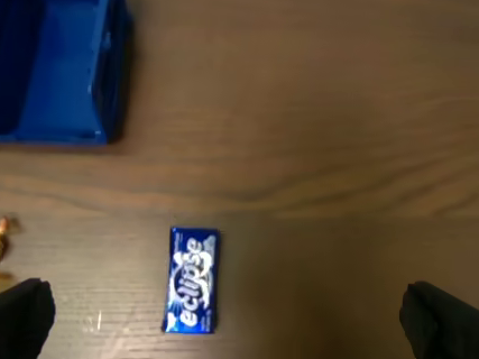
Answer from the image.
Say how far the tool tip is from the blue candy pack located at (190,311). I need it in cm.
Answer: Something like 18.5 cm.
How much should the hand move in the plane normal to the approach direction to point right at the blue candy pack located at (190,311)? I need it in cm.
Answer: Shift 3.5 cm left and 14.4 cm down.
